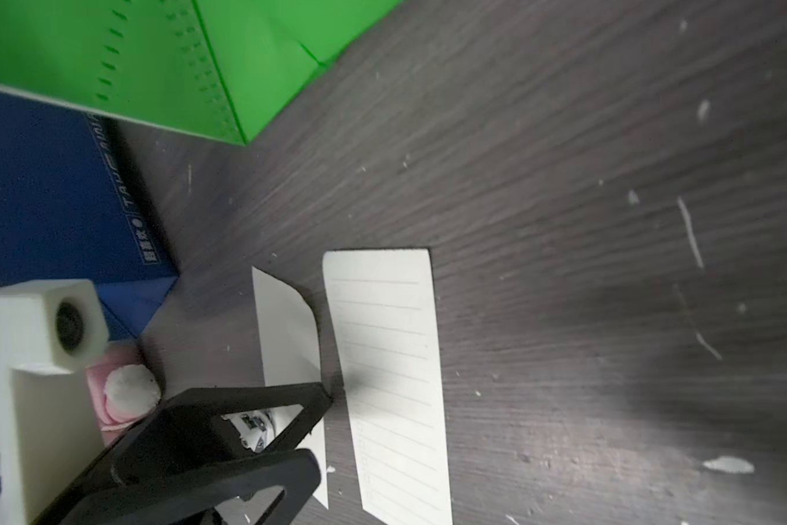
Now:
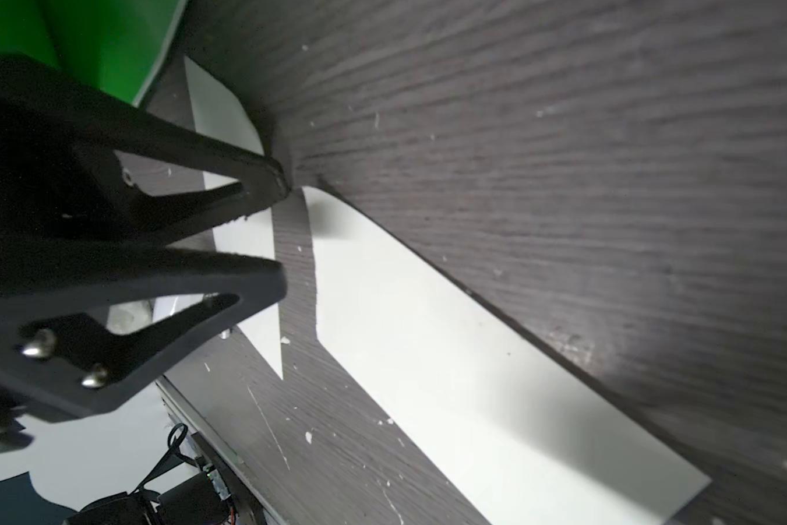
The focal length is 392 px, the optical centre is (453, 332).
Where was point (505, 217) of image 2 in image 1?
[494, 339]
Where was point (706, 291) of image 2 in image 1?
[621, 362]
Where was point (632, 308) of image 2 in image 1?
[584, 382]
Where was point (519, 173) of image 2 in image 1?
[497, 311]
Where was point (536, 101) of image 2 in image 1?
[498, 271]
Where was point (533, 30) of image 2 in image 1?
[489, 236]
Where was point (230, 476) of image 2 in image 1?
out of view
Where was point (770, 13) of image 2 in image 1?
[602, 222]
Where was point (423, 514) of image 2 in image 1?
out of view
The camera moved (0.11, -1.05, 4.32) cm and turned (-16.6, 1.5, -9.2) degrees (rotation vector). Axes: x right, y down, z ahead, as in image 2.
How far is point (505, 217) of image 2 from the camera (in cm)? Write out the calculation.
Same point in image 1: (494, 339)
Lens distortion: small, but non-square pixels can throw off triangulation
Depth ≈ 9.2 cm
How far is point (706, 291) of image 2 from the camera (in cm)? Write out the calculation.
Same point in image 1: (621, 362)
Lens distortion: small
Corrected for the turn = (621, 362) rotated by (16.6, -1.5, 9.2) degrees = (613, 274)
Parallax in x = 613 - 706 = -93 px
Pixels from centre = 613 - 453 = 160 px
Depth = (focal length · move right - pixels from centre · move ahead) / parallax = (392 · 0.11 - 160 · 4.32) / (-93) = (43.12 - 691.2) / (-93) = -648.08 / (-93) = 7.0 cm
